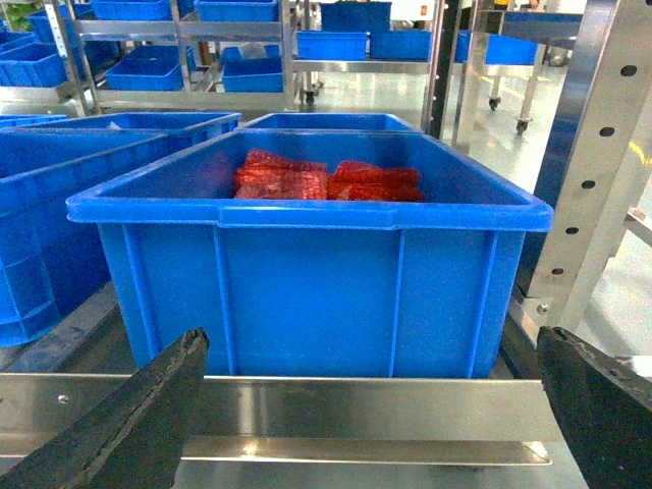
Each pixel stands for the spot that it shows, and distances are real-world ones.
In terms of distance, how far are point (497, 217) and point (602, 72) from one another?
0.179 metres

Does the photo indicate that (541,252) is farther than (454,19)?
No

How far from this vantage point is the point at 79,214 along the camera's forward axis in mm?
283

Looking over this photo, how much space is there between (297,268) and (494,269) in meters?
0.146

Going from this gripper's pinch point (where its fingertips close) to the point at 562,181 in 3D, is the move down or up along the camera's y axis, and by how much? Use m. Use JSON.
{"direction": "up", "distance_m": 0.091}

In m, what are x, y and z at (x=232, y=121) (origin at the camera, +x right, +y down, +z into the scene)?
(-0.269, -0.349, 1.081)

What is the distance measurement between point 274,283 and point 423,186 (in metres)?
0.430

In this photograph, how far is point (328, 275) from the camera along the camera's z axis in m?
0.306

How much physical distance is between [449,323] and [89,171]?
0.438 meters

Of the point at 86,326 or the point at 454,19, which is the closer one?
the point at 86,326

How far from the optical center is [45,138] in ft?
2.424

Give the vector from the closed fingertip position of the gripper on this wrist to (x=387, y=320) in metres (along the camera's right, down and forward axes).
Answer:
(0.033, 0.030, 0.222)

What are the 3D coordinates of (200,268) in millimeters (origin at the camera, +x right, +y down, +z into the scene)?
(-101, 12, 306)

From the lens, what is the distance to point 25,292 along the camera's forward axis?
394 millimetres

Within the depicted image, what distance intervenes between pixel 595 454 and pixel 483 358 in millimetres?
272

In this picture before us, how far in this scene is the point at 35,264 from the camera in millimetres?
400

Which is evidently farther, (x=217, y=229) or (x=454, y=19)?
(x=454, y=19)

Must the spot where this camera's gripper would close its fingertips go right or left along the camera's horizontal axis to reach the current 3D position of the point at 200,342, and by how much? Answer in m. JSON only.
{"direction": "left", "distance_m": 0.040}

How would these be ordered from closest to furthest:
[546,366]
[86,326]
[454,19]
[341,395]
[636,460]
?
[636,460], [546,366], [341,395], [86,326], [454,19]

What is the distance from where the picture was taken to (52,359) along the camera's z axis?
35.5cm

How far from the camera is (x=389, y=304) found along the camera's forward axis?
1.038 ft

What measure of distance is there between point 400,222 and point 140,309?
216mm

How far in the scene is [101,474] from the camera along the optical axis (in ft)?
0.202

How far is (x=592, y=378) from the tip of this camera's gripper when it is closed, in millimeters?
47

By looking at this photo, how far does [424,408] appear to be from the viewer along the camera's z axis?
1.135 ft

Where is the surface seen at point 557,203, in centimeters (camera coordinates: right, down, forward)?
(21.9, -4.9, 39.9)

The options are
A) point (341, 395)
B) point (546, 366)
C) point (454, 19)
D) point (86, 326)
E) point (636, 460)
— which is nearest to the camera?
point (636, 460)
